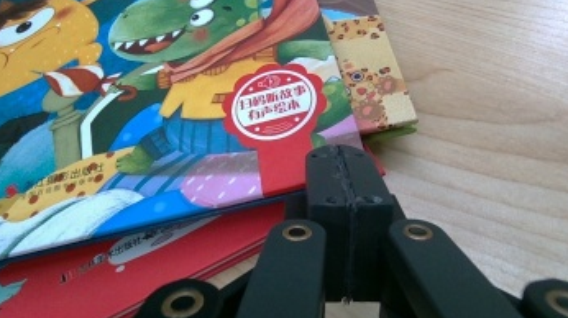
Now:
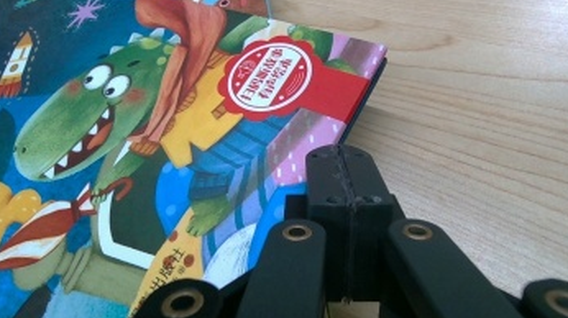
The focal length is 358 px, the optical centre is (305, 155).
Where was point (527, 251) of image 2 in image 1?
[539, 61]
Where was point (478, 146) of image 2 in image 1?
[503, 4]
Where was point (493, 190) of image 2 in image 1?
[514, 29]
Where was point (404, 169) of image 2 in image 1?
[447, 19]
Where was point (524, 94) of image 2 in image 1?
out of view
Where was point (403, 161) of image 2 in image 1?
[445, 14]
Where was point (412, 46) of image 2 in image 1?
out of view
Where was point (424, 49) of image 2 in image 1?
out of view
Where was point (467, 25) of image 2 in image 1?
out of view
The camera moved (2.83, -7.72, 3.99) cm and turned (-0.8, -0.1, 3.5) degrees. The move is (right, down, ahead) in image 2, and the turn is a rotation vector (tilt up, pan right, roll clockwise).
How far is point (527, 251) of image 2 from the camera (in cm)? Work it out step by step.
Match in image 1: (539, 61)
Lens distortion: small
Corrected for the turn = (539, 61) rotated by (0.8, 0.1, -3.5) degrees = (534, 41)
Parallax in y = 41 - 251 = -210 px
Pixels from centre = 41 - 155 = -114 px
Depth = (focal length · move down - pixels from centre · move ahead) / parallax = (358 · (-7.72) - (-114) · 3.99) / (-210) = (-2763.76 - (-454.86)) / (-210) = -2308.9 / (-210) = 11.0 cm
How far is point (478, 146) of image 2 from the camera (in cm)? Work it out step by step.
Match in image 1: (503, 4)
Lens distortion: small
Corrected for the turn = (503, 4) rotated by (0.8, 0.1, -3.5) degrees = (495, -14)
Parallax in y = -14 - 146 = -160 px
Pixels from centre = -14 - 155 = -169 px
Depth = (focal length · move down - pixels from centre · move ahead) / parallax = (358 · (-7.72) - (-169) · 3.99) / (-160) = (-2763.76 - (-674.31)) / (-160) = -2089.45 / (-160) = 13.1 cm
